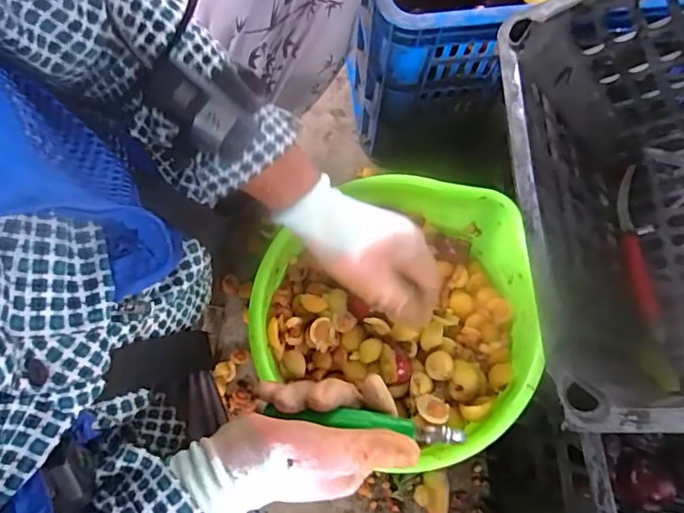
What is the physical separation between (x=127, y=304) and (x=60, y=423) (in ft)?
0.286

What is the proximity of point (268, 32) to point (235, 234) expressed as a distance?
34.8 centimetres

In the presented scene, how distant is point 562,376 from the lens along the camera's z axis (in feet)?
1.196

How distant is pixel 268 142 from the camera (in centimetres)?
36.3

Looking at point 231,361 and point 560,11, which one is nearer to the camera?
point 560,11

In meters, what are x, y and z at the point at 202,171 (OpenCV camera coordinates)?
(-0.100, -0.061, 0.370)

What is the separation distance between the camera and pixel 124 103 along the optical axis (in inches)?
13.90

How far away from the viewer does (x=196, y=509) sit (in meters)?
0.302

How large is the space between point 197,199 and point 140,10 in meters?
0.140

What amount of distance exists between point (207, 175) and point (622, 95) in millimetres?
451

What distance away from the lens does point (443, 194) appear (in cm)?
52.0

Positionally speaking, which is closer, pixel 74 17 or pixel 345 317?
pixel 74 17

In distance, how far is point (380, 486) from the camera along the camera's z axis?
0.671 m

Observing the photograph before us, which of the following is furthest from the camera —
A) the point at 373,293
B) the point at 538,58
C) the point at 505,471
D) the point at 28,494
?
the point at 505,471

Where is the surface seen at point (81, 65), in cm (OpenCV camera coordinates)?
(-16.3, -11.9, 32.1)

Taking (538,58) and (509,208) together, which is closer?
(538,58)

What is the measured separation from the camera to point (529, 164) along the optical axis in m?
0.416

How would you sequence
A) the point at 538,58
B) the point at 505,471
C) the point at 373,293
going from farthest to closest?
the point at 505,471, the point at 538,58, the point at 373,293

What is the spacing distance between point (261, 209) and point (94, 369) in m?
0.463

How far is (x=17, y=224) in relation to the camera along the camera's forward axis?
251 millimetres

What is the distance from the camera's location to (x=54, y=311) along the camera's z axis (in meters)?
0.280

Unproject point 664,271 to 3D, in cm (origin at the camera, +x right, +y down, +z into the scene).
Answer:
(35.3, 1.6, 57.5)

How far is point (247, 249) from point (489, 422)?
416 mm
